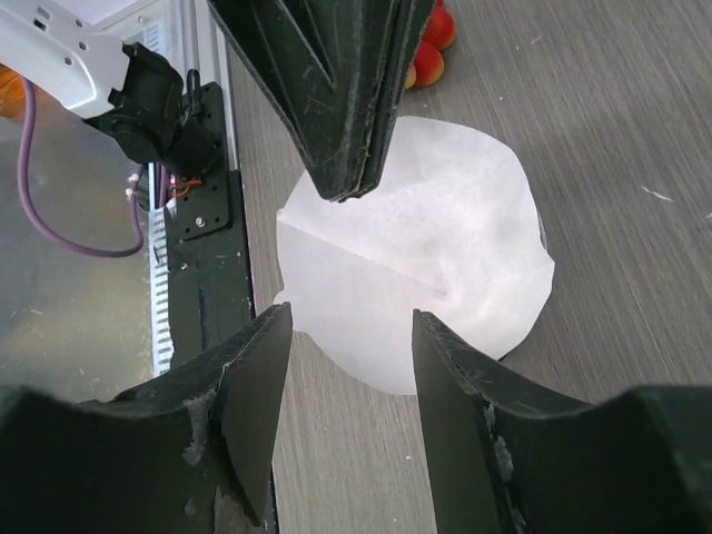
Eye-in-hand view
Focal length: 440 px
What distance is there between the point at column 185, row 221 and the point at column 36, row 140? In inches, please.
13.8
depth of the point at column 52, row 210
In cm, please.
59.1
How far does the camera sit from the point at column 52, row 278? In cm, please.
55.6
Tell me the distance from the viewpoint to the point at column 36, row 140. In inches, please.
25.4
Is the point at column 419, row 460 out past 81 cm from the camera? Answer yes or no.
no
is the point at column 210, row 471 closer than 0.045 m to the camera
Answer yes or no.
no
